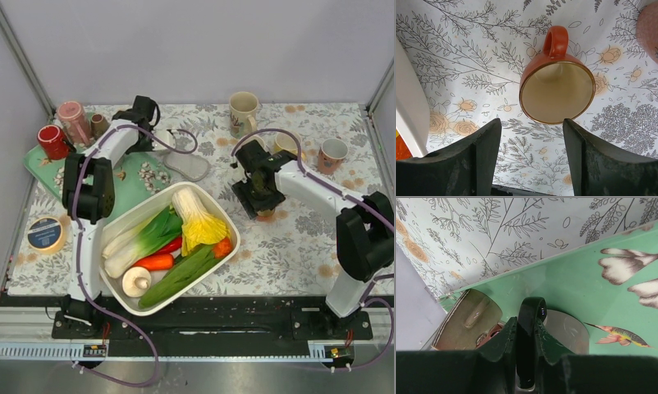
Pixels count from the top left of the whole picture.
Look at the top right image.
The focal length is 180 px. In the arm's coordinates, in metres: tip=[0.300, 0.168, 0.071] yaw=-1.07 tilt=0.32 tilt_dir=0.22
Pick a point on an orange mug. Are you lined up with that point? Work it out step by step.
Orange mug: pixel (557, 87)
Going straight down, the gripper lands at: (531, 118)
Error right in the picture ≈ 0.027 m
Error up in the picture ≈ 0.014 m
Picture right, in the arm's axes = (cos(yaw), sin(yaw)) = (cos(-1.07), sin(-1.07)) = (0.480, -0.877)
Picture up, in the arm's axes = (-sin(yaw), cos(yaw)) = (0.877, 0.480)
Move = error right * picture right + error up * picture up = 0.027 * (0.480, -0.877) + 0.014 * (0.877, 0.480) = (0.025, -0.017) m
Target = tip + move = (0.300, 0.168) + (0.025, -0.017) = (0.325, 0.151) m
Distance to move = sqrt(0.025^2 + (-0.017)^2) = 0.030 m
Lined up (within 0.02 m)? 0.030 >= 0.02, so no
